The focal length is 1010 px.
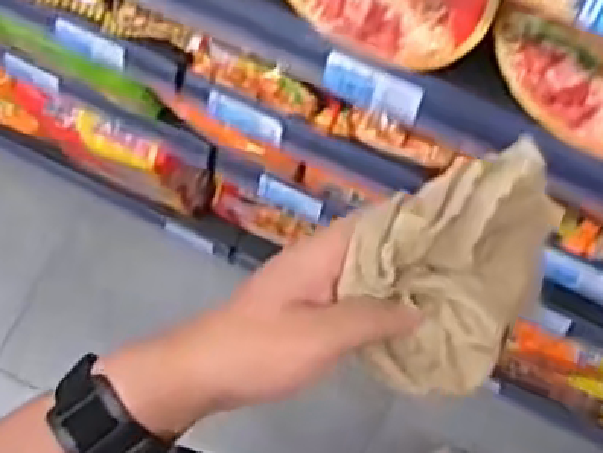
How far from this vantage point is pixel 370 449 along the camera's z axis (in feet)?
5.131

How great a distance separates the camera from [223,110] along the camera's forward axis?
1036 millimetres

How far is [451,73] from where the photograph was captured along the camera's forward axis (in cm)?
75.2

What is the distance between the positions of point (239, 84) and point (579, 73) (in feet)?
1.231

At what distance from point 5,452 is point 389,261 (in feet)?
0.740

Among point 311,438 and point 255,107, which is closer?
point 255,107

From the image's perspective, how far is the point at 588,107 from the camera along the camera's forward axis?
710 millimetres

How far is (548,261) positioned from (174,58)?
0.435m

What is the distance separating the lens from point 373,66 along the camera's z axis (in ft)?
2.526

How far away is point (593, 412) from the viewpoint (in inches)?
56.17

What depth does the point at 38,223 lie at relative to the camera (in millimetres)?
1778

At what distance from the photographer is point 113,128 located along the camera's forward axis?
1.282 metres

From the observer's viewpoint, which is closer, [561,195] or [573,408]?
[561,195]

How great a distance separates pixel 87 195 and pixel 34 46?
1.687ft

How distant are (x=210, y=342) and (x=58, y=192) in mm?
1285

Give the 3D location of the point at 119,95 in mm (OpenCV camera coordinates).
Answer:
(-206, -148, 1164)

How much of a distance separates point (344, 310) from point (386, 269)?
0.147 feet

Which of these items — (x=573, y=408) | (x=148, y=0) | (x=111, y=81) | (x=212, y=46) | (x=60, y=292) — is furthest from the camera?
(x=60, y=292)

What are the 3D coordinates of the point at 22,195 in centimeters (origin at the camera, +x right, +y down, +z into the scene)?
(-47.8, -5.2, 176.5)

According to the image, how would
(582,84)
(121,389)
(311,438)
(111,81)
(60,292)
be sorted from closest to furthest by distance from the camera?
(121,389), (582,84), (111,81), (311,438), (60,292)

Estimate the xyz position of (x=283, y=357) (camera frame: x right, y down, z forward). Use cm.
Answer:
(-0.9, 6.5, 50.6)

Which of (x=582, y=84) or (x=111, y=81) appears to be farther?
(x=111, y=81)

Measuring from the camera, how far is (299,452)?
1.598 metres
